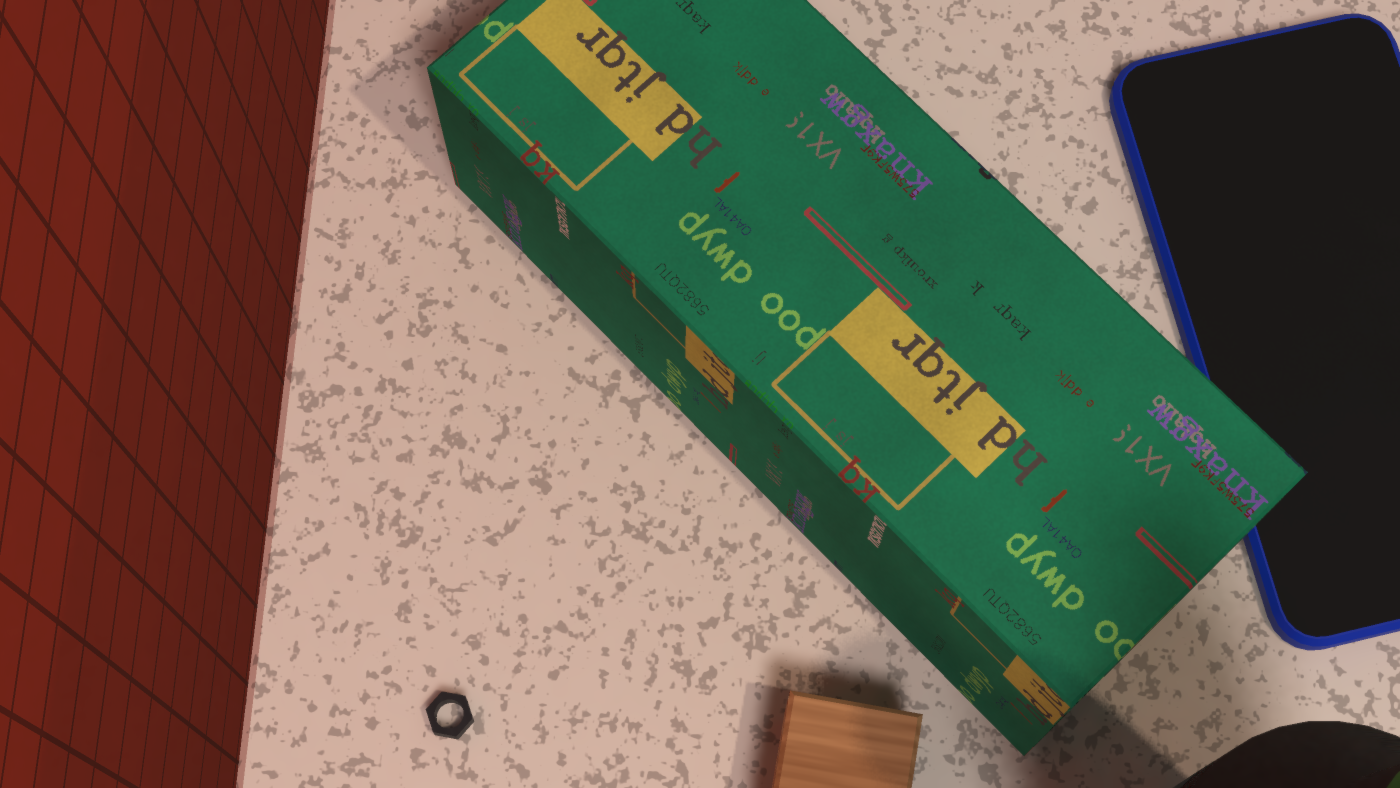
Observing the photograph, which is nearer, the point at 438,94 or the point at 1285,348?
the point at 438,94

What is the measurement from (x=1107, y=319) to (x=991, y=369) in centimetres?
2.8

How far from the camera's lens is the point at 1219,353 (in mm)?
578

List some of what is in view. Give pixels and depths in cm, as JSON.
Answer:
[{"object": "box", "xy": [863, 329], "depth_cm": 51.2}]

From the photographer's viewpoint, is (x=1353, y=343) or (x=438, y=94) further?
(x=1353, y=343)

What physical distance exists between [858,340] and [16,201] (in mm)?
391

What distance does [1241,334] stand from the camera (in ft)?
1.900

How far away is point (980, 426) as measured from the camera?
50.6cm

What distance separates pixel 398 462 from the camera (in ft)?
1.893

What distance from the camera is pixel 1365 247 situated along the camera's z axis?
58.6 cm

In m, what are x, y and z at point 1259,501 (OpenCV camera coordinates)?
(0.117, 0.022, 0.502)

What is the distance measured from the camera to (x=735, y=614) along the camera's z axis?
0.567 m

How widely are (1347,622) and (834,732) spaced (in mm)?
126

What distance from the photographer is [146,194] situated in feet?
3.191

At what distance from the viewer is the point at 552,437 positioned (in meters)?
0.579

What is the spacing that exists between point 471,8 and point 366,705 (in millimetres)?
179

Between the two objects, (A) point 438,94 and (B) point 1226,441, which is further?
(A) point 438,94

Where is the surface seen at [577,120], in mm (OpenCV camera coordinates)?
(-27, -60, 525)
